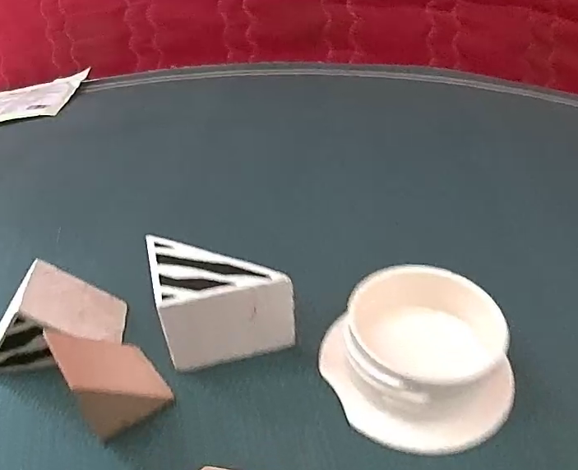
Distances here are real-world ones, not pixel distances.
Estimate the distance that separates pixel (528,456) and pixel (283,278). 9.3 centimetres
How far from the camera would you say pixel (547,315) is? 18.3 centimetres
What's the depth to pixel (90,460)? 13.3 centimetres
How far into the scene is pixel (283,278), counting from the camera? 15.4 centimetres
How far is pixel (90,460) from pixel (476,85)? 42.9 centimetres
